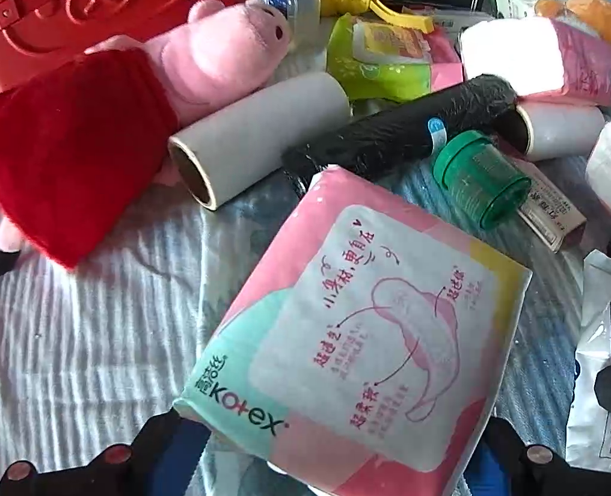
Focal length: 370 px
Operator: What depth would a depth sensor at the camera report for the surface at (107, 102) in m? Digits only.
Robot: 0.157
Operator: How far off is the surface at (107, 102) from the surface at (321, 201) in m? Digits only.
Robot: 0.133
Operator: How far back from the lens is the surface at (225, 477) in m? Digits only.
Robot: 0.120
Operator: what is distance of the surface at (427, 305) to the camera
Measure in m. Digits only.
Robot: 0.086
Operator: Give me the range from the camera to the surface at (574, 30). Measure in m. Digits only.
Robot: 0.161
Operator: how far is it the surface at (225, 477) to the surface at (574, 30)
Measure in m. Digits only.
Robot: 0.312
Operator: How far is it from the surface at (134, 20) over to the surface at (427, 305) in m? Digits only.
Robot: 0.372
